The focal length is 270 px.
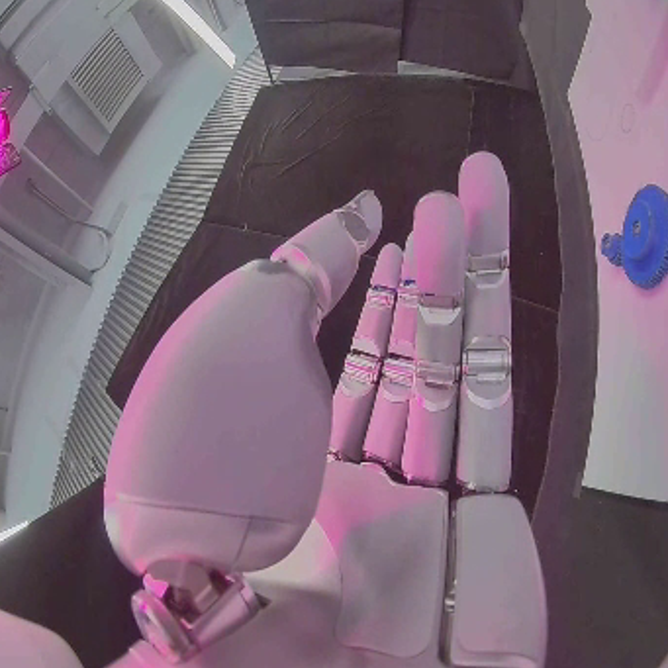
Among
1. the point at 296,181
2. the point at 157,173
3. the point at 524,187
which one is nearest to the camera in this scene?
the point at 524,187

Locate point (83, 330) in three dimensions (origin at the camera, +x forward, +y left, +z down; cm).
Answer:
(143.3, 182.5, 1.9)

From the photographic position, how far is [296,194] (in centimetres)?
100.4

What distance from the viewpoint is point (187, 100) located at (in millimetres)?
1533

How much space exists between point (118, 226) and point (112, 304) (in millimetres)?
546

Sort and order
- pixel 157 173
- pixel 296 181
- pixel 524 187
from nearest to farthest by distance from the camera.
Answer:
pixel 524 187 < pixel 296 181 < pixel 157 173

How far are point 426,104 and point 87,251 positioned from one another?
8.253 ft

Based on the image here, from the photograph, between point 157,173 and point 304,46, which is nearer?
point 304,46

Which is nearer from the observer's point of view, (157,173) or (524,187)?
(524,187)

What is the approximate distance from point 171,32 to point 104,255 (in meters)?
1.854

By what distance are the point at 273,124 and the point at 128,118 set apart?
1911 mm

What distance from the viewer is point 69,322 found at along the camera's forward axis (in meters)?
1.471

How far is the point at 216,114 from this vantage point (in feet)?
4.496

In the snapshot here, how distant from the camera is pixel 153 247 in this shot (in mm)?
1316

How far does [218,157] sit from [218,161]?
1.01 inches

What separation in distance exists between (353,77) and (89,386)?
2.078m

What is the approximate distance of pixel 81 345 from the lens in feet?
4.598

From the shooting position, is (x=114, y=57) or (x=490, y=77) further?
(x=114, y=57)

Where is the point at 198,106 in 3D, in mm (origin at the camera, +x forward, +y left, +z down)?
(1468, 941, -1283)

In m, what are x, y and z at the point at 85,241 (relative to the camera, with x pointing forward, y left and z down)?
(1.601, 2.100, -0.587)

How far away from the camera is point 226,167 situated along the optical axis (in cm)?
117.8

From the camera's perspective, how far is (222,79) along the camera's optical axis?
4.758 feet

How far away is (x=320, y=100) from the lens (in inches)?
41.73
